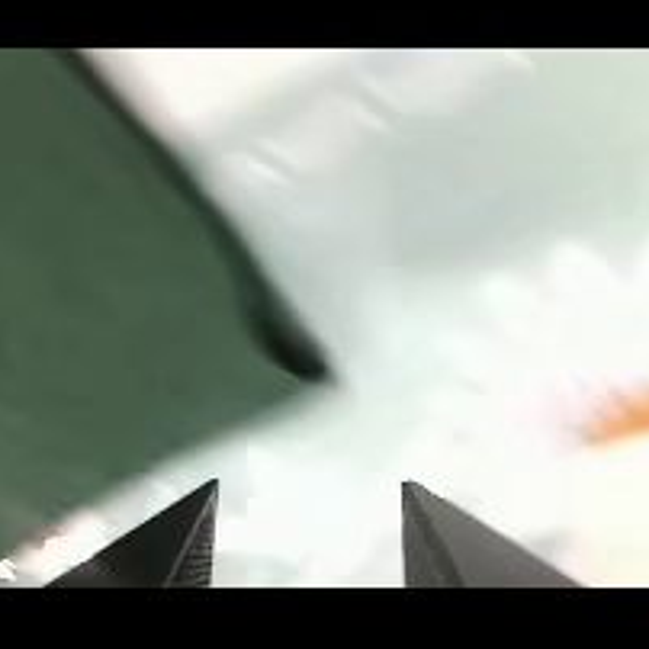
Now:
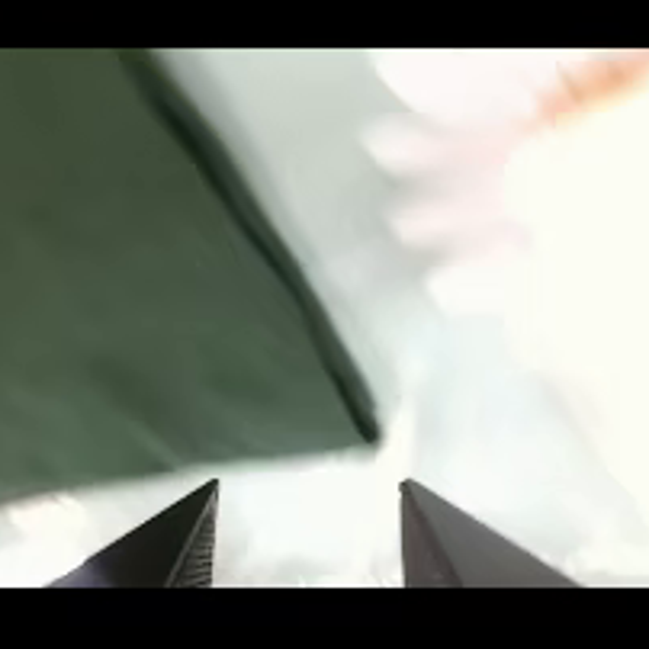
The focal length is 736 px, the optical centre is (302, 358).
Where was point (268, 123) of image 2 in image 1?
[375, 368]
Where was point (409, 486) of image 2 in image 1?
on the gripper
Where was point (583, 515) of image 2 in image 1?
out of view
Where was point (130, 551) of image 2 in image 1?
on the gripper
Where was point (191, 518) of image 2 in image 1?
on the gripper
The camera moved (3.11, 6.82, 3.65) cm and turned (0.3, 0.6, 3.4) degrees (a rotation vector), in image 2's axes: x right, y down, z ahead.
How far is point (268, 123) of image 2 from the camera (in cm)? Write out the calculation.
In image 1: (375, 368)
Lens distortion: small
With the camera's turn undone = (375, 368) rotated by (-0.3, -0.6, -3.4) degrees = (368, 368)
Disparity in y = 368 - 123 = 245 px
Pixels from centre = 368 - 358 = 10 px
Depth = (focal length × move down - pixels from centre × move ahead) / disparity = (736 × 6.82 - 10 × 3.65) / 245 = (5019.52 - 36.5) / 245 = 4983.02 / 245 = 20.3 cm
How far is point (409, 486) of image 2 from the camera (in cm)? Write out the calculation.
In image 1: it moves with the camera, so can't triangulate
Depth by eye ≈ 19.0 cm
